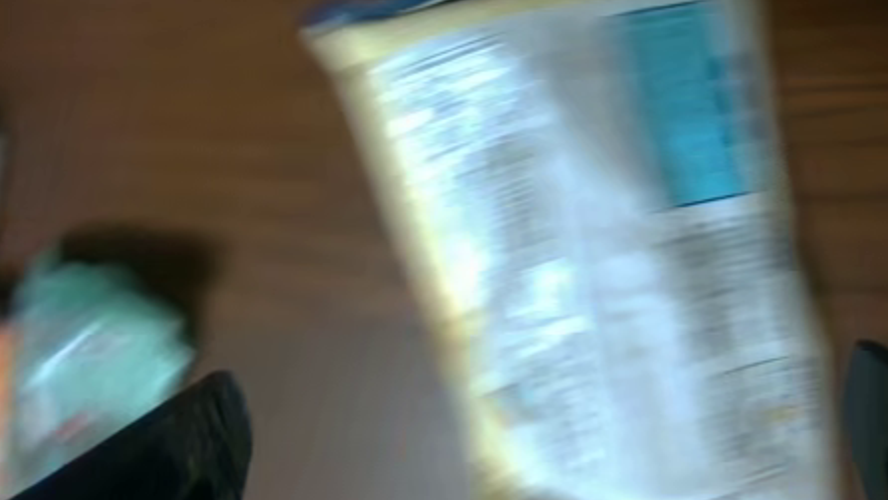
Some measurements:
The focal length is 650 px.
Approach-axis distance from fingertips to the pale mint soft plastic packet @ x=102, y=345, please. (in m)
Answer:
0.114 m more.
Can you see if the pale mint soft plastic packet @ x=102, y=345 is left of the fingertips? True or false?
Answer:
True
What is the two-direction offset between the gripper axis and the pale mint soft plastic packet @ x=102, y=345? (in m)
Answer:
Go 0.155 m left and 0.080 m down.
